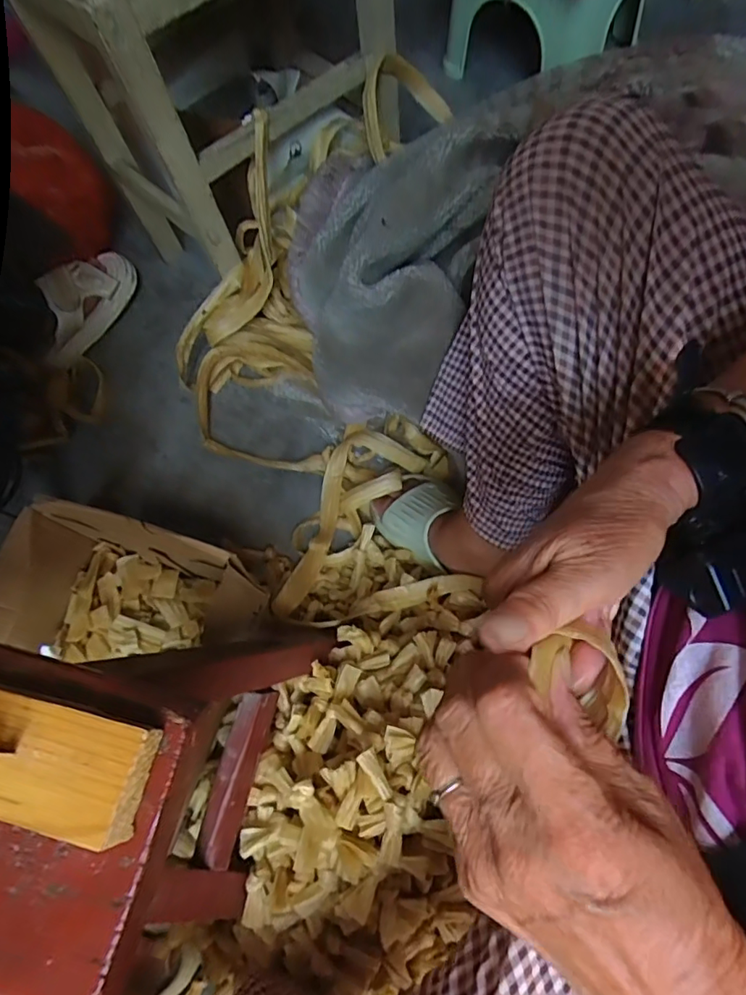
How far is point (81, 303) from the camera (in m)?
0.809
